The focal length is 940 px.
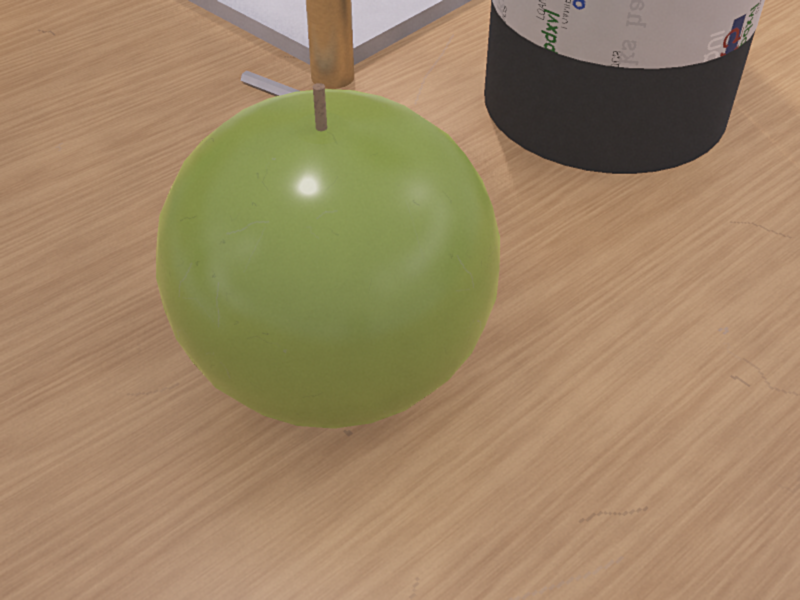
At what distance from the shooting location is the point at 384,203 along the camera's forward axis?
0.191 meters

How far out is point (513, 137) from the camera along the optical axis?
32.4cm

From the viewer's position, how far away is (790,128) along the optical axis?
331 millimetres

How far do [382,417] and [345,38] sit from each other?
169 millimetres

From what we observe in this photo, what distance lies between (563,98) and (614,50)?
2.4cm

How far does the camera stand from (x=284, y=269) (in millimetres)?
187

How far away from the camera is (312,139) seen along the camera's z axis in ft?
0.647

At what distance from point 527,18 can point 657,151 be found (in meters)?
0.061

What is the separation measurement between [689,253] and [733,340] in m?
0.036

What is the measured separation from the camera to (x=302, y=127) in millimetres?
200

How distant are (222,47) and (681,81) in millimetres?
178

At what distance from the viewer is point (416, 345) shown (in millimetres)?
198

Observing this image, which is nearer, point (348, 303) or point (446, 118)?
point (348, 303)

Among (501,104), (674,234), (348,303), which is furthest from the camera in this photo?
(501,104)

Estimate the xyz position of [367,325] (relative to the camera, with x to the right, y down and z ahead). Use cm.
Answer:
(-0.7, 0.5, 19.0)

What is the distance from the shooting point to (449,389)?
0.810ft

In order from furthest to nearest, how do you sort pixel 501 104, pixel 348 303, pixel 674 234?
pixel 501 104 > pixel 674 234 > pixel 348 303

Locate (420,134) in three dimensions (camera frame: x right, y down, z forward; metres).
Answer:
(0.005, -0.036, 0.207)

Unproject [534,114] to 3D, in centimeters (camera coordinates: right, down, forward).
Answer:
(4.4, -6.1, 31.0)

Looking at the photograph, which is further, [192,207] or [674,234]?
[674,234]

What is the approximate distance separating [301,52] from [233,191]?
0.180 meters

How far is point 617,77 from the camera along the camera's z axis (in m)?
0.287
